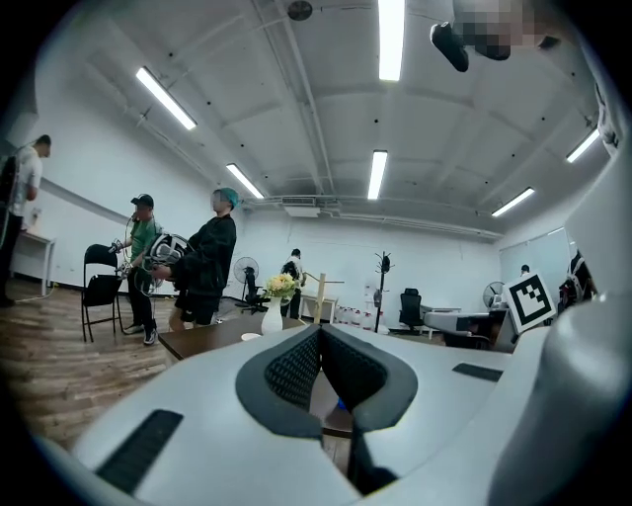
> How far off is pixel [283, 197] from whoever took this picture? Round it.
3.4 m.
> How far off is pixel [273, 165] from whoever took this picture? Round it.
3.0 m.
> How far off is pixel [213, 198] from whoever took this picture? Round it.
1.1 m.
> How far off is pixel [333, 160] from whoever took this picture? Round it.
2.8 m.
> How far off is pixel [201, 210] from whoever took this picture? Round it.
3.1 m.
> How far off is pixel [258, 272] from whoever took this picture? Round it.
3.9 m.
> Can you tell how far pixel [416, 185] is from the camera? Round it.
3.2 m.
